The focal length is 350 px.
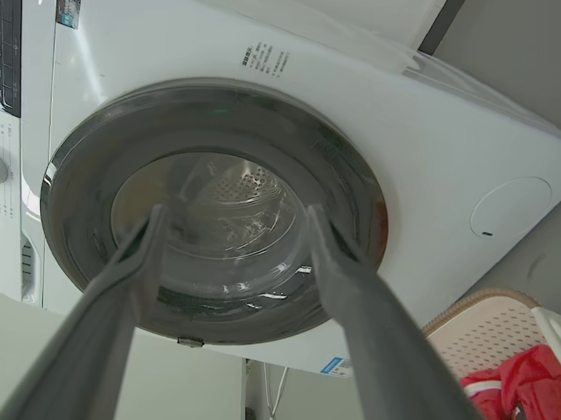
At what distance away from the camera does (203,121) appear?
0.388m

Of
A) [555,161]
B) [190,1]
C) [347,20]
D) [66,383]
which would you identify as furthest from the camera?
[347,20]

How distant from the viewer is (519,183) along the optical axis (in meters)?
0.523

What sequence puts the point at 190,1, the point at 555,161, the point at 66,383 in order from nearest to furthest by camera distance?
1. the point at 66,383
2. the point at 190,1
3. the point at 555,161

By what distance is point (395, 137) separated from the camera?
460 mm

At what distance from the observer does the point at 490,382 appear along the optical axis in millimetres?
552

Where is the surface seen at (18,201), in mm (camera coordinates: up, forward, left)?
(12, 484, 394)

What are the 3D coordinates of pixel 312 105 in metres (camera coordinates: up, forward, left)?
(0.124, 0.424, -0.036)

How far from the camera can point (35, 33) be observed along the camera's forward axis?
1.141ft

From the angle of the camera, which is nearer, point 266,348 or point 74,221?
point 74,221

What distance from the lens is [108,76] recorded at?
0.381 m

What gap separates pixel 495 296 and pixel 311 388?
0.797 metres

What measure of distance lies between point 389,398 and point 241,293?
596 mm

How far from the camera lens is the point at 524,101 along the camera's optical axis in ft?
2.238

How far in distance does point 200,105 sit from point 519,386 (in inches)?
20.91

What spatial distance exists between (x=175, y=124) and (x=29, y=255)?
39.0 cm

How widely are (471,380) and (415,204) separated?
294 mm

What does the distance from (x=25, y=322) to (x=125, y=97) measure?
1259 mm

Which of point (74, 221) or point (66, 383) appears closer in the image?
point (66, 383)

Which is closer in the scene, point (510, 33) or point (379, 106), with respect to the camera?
point (379, 106)

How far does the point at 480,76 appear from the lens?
0.803 metres

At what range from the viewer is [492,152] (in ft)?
1.595

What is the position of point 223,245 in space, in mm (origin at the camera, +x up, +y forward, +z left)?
(-63, 620, 102)
